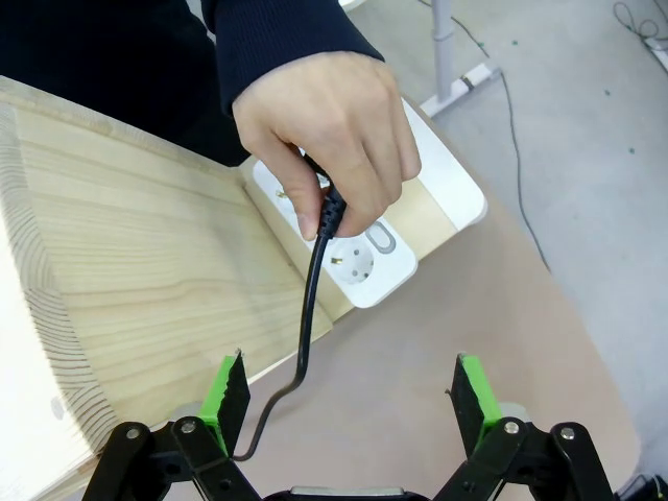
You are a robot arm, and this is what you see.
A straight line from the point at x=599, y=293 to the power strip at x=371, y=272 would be 122.0 cm long.
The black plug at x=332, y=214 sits 19.9 cm from the camera.
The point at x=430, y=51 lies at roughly 135.3 cm from the camera.
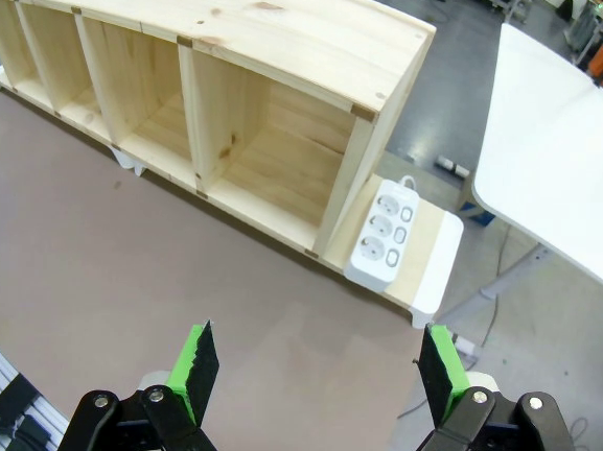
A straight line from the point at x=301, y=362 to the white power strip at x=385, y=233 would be 22.4 cm long.
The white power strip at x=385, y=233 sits 54.3 cm from the camera.
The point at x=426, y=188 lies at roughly 198.1 cm from the camera.
